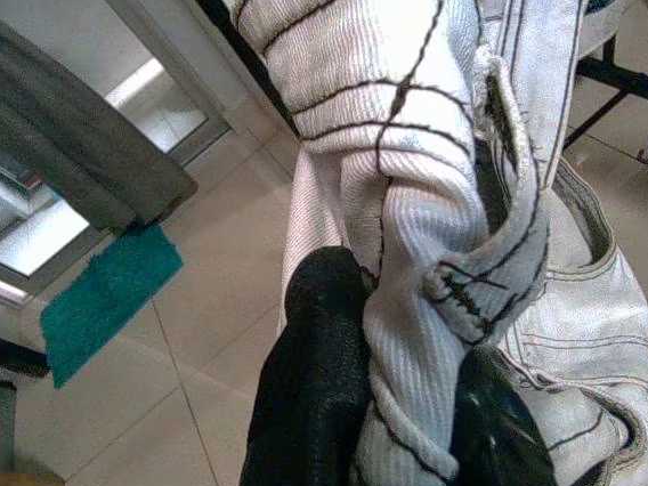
Operator: Please determine whether the point at (x=628, y=94) is closer to the camera than the point at (x=367, y=132).
Robot: No.
Operator: I need to know if the point at (x=365, y=286) is closer than 12 cm to the camera.
Robot: Yes.
Operator: I need the actual distance from the point at (x=67, y=191) to the point at (x=372, y=313), not the on-screen one. Use centimeters. Reply in plain English.
Robot: The point at (x=372, y=313) lies at a distance from the point at (x=67, y=191) of about 131.3 cm.
Operator: How far is the point at (x=455, y=210) from where the picture was taken in centimeters? Reply in plain English.
Robot: The distance from the camera to the point at (x=455, y=210) is 5.8 cm.
Operator: distance camera the point at (x=372, y=313)
Use centimeters. Reply in plain English.
Robot: The depth of the point at (x=372, y=313) is 6.3 cm.
Operator: Is the point at (x=193, y=422) less than 200 cm from the camera?
Robot: Yes.
